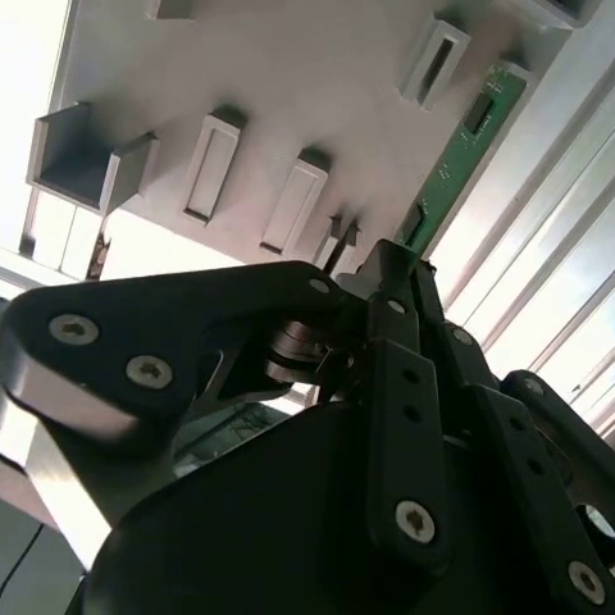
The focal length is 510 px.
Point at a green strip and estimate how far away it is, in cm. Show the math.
Pixel: (504, 86)
Edge pixels: (410, 246), (511, 72)
Size in pixels = √((511 - 410)² + (246 - 72)²) = 201 px
Real size ≈ 6.2 cm
Distance from the camera = focal length · real size / size in pixels = 510 · 6.2 / 201 = 15.7 cm
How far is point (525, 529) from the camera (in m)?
0.073
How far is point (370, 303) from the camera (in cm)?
12.4
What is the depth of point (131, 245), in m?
0.299
